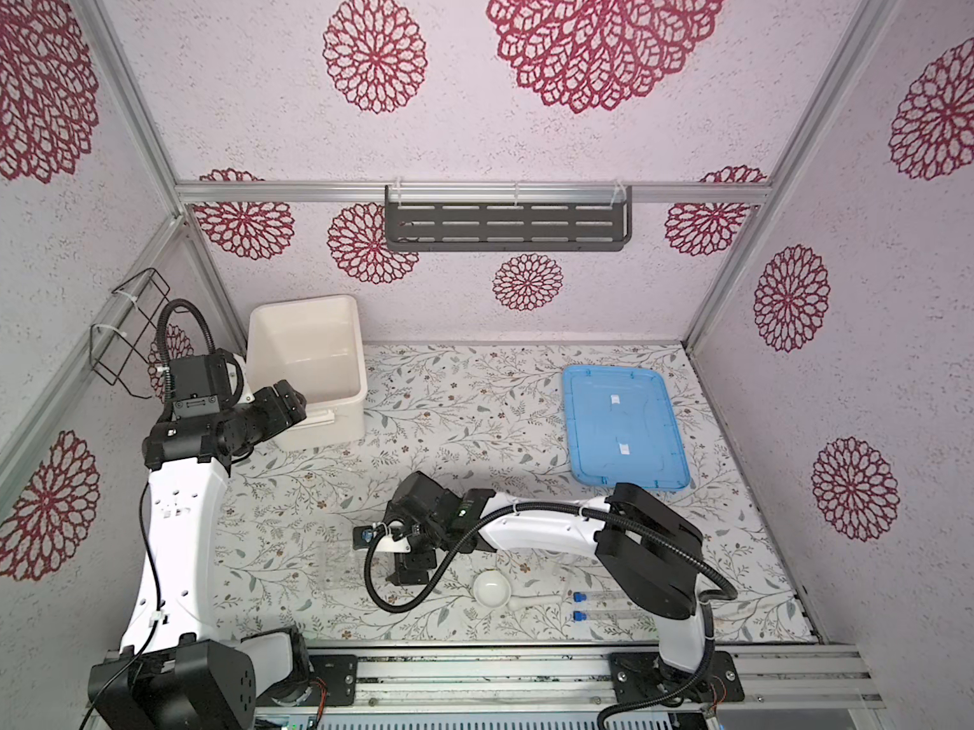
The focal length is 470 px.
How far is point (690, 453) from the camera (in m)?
1.033
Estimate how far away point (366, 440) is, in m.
1.056
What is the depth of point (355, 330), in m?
1.035
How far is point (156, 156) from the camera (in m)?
0.873
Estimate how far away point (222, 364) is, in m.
0.592
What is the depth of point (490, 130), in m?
0.876
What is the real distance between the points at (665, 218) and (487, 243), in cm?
40.0
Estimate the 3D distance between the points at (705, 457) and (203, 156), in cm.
119.1
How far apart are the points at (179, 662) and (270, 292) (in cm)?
92.7
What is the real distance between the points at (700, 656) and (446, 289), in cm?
87.3
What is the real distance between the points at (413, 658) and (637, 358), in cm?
87.5
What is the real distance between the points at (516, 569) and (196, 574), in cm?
59.5
